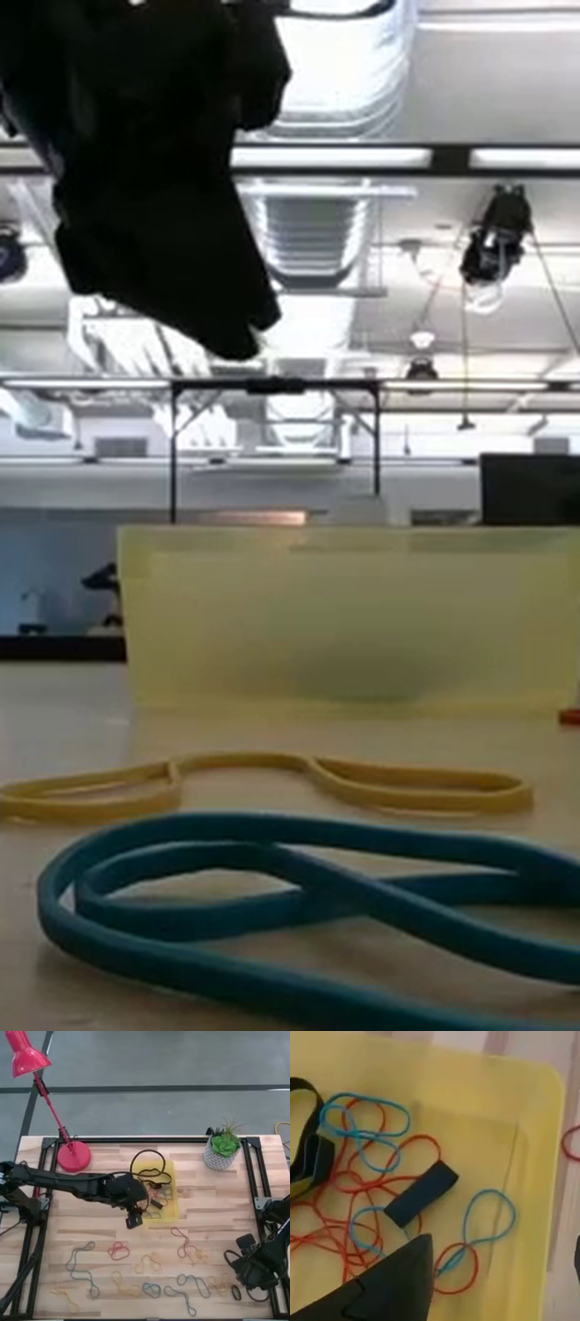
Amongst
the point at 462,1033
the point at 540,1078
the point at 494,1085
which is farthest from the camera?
the point at 462,1033

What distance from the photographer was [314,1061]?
282mm

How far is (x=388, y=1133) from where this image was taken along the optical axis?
10.98 inches

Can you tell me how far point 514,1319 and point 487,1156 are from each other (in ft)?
0.39

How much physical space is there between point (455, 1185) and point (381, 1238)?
0.215ft

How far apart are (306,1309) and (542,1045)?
29.8 cm

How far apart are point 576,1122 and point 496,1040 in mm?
101

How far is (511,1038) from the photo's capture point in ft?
1.00

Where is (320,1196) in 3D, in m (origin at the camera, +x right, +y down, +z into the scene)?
(-0.082, 0.015, 0.265)

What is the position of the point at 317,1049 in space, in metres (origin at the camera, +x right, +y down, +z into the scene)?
(-0.082, -0.089, 0.263)

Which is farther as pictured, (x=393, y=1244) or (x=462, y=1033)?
(x=462, y=1033)

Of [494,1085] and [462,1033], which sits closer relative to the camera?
[494,1085]

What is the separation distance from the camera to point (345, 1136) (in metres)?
0.28

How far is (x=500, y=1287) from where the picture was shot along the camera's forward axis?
237 mm

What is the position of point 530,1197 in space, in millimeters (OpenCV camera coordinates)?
(72, 16, 257)

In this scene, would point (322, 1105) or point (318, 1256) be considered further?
point (322, 1105)

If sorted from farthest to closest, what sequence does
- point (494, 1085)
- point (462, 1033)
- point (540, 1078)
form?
point (462, 1033) > point (494, 1085) > point (540, 1078)

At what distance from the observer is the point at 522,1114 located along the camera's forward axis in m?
0.28

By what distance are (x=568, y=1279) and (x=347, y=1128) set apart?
7.87 inches

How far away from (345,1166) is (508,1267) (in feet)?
0.46

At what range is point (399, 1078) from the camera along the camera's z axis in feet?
0.92

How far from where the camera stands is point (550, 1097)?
233 mm

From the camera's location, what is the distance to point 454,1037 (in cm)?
30.9
